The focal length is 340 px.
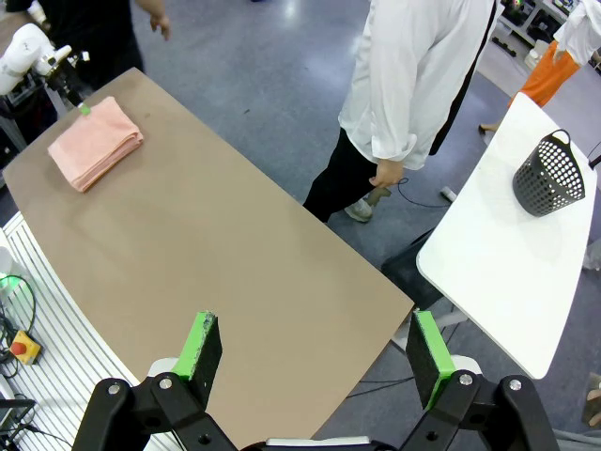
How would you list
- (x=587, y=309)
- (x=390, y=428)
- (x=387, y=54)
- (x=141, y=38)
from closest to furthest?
(x=387, y=54), (x=390, y=428), (x=587, y=309), (x=141, y=38)

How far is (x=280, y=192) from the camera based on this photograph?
2.932ft

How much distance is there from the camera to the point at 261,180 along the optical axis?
0.900 m

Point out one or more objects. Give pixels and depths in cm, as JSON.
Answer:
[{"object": "towel", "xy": [95, 141], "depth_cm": 80.1}]

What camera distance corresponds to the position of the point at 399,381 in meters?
1.641

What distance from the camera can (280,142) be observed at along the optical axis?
2040 mm

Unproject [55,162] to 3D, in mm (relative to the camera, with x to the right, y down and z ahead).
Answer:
(-753, -211, 826)

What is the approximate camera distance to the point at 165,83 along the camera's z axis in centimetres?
210.2

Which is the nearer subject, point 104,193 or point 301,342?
point 301,342

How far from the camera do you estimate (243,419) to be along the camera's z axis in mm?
665

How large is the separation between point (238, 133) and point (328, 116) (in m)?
0.615

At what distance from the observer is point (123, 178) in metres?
0.840

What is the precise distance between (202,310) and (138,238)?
0.249 meters

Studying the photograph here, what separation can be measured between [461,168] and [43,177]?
2410mm

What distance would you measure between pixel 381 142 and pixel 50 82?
90.8cm

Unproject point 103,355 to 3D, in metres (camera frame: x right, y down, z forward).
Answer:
(-0.548, 0.344, 0.779)

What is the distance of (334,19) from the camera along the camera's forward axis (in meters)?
2.694

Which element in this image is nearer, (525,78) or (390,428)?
(390,428)
